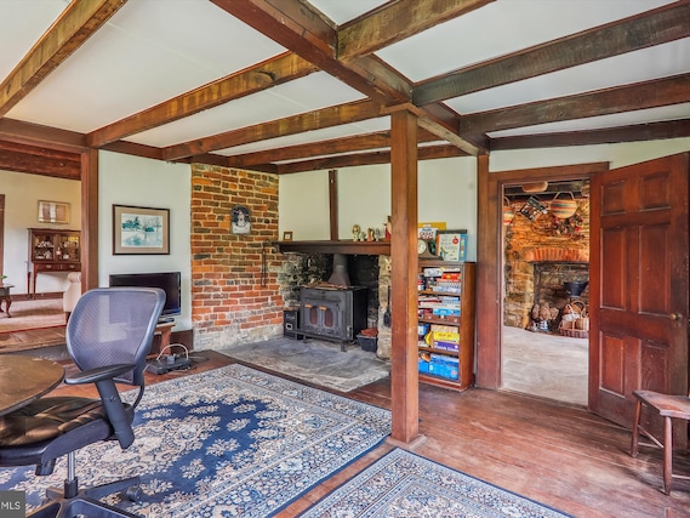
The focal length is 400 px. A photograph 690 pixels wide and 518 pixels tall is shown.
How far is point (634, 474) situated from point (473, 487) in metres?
1.03

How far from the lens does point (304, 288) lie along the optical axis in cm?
558

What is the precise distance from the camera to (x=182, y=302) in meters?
4.91

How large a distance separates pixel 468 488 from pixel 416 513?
397 mm

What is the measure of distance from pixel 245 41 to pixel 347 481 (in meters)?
2.49

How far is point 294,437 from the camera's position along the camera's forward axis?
273 centimetres

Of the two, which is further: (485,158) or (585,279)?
(585,279)

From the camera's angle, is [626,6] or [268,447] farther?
[268,447]

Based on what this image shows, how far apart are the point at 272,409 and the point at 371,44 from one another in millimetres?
2688

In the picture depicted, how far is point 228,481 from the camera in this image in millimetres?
2195

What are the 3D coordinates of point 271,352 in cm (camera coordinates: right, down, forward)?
(-95, 119, 505)

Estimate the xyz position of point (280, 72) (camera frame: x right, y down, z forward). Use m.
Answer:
(-0.38, -1.11, 2.36)

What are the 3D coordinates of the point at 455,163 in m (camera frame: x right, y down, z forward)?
(1.15, -1.01, 4.24)

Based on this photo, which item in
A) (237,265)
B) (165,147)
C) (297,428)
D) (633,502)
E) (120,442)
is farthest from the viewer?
(237,265)

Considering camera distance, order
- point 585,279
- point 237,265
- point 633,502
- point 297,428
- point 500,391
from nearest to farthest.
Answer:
point 633,502 < point 297,428 < point 500,391 < point 237,265 < point 585,279

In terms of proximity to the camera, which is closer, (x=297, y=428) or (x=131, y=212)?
(x=297, y=428)

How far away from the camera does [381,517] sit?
6.42ft

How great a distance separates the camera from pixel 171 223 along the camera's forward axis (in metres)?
4.81

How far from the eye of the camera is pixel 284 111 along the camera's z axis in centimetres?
333

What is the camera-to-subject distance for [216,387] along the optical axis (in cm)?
369

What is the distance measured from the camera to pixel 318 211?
556 cm

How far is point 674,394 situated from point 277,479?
8.72ft

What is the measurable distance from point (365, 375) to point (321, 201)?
2.46m
